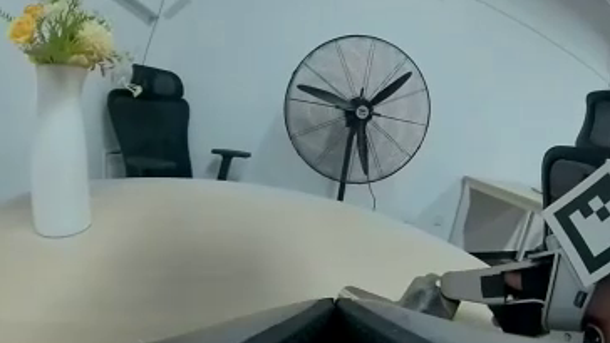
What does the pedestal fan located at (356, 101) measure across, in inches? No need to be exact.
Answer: about 32 in
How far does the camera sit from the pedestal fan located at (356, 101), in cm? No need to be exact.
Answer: about 132 cm
